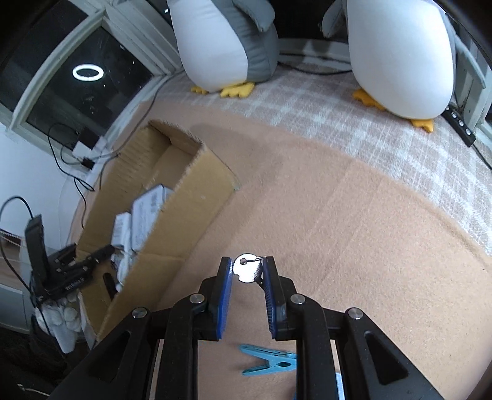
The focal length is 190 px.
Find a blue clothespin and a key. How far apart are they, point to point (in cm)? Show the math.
Blue clothespin: at (270, 363), depth: about 11.6 cm
Key: at (247, 272), depth: about 11.7 cm
Difference across the image: about 8.4 cm
Depth difference = 11.7 - 11.6 = 0.1 cm
Straight-line distance = sqrt(difference across the image^2 + depth difference^2) = sqrt(8.4^2 + 0.1^2) = 8.4 cm
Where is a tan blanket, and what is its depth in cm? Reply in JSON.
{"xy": [353, 221], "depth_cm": 13.8}
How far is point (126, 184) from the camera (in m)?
0.25
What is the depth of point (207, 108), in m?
0.28
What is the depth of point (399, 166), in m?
0.13
